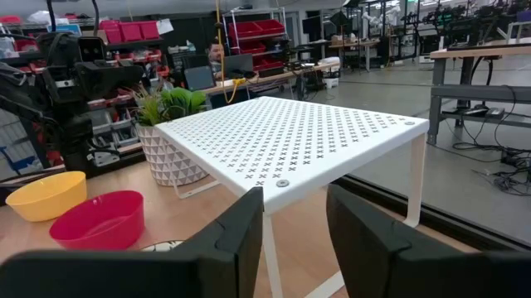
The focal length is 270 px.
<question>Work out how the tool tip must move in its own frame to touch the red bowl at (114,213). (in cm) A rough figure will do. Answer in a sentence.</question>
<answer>It's 25 cm to the left, 19 cm down and 27 cm forward in the gripper's frame.</answer>
